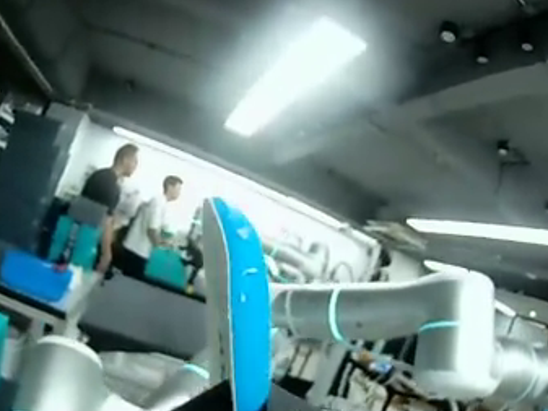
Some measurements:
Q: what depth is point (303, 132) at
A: approximately 3.94 m
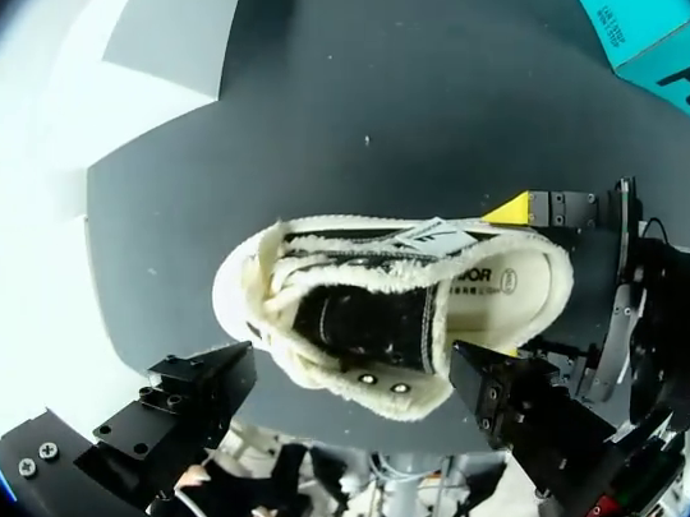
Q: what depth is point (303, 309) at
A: approximately 0.15 m
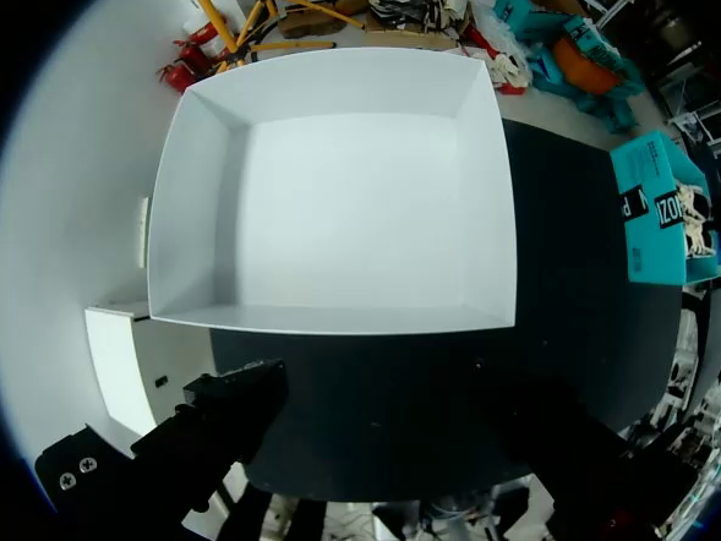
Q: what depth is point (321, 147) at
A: approximately 0.35 m
